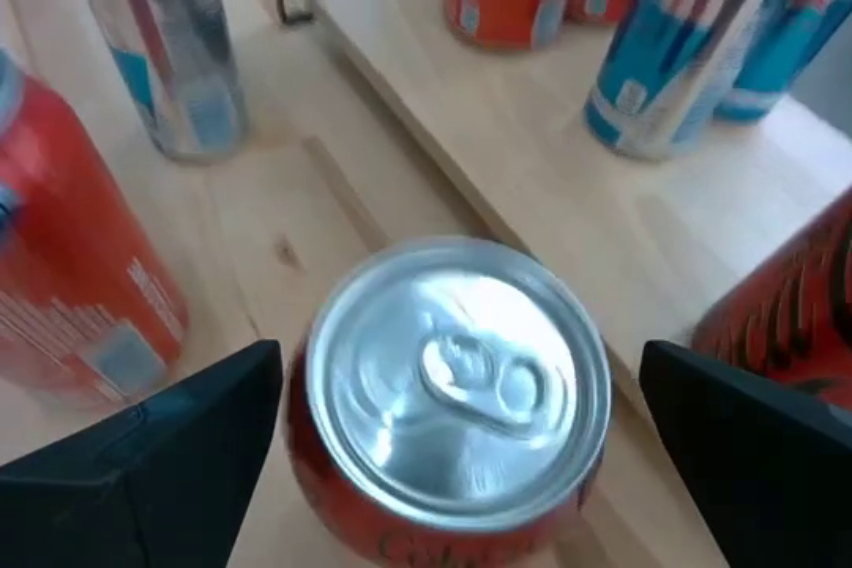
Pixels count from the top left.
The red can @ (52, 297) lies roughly 11.6 centimetres from the fingertips.
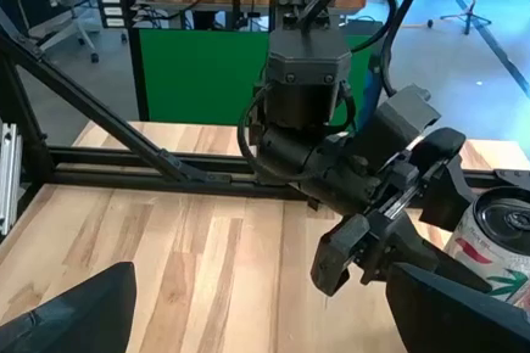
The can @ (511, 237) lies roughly 20.2 centimetres from the fingertips.
